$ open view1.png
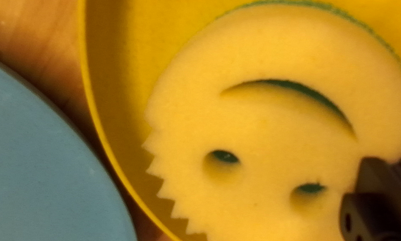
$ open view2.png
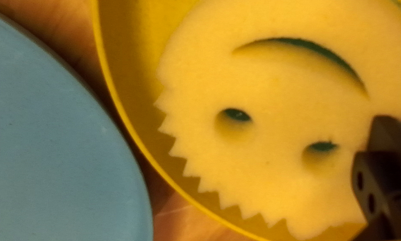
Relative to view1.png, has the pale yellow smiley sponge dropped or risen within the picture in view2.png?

risen

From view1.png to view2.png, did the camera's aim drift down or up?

down

